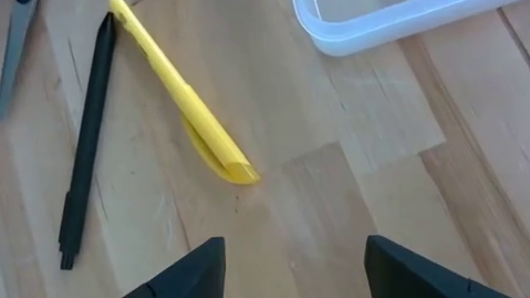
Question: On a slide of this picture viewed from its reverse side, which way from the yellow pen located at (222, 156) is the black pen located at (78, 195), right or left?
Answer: Right.

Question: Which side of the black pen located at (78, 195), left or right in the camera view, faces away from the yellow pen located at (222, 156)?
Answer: Left.

